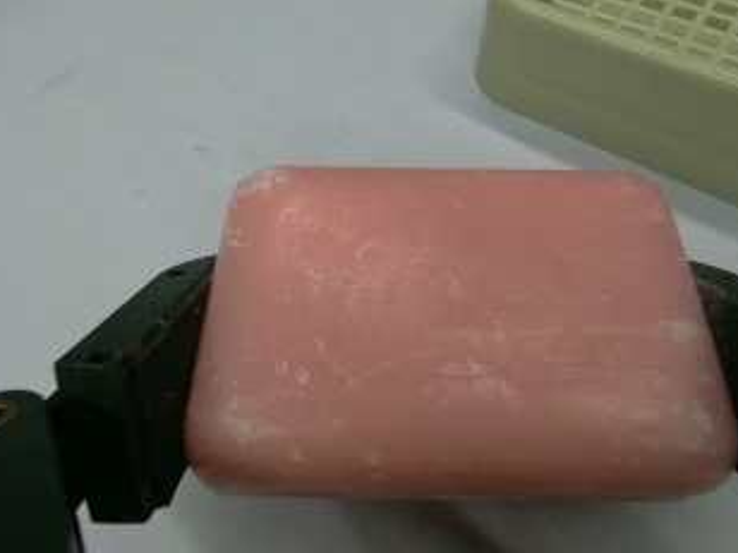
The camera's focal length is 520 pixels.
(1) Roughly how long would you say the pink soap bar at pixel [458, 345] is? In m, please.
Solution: 0.072 meters
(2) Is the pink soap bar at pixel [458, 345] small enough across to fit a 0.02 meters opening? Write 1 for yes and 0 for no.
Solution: 0
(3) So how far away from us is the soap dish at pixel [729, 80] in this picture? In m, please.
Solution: 0.121 meters
